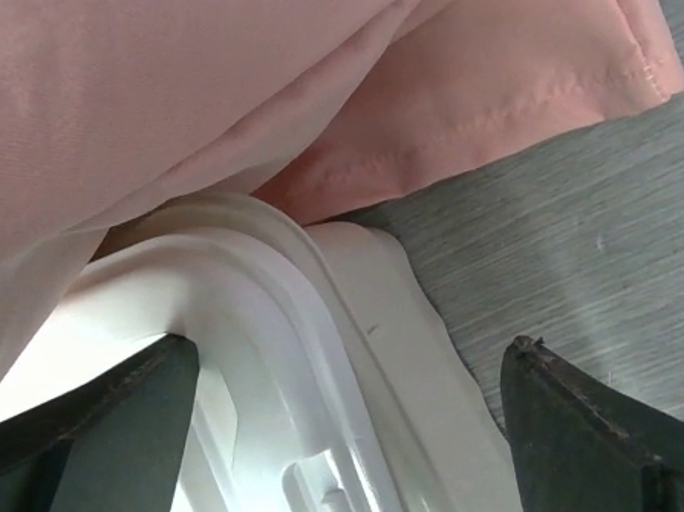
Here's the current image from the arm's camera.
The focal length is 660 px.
How much is the distance from the point at (x=372, y=361) to the point at (x=297, y=387), in centimetres?
2.1
How much is the distance from the point at (x=144, y=269) to the point at (x=527, y=468), in centimetres?
8.9
How much is the distance from the point at (x=416, y=98) to the point at (x=349, y=236), in centimetres?
7.1
i need the depth for the point at (x=372, y=361)
In centimetres, please.
14.8
what is distance of the point at (x=144, y=269) to the camera
In centimetres, please.
14.4
Which sits further from the lens, the point at (x=573, y=311) or the point at (x=297, y=387)?
point at (x=573, y=311)
Is the point at (x=527, y=468) or is the point at (x=349, y=236) the farther one from the camera?
point at (x=349, y=236)
Give me the range from the camera to the point at (x=416, y=98). In centimetres, please.
26.4
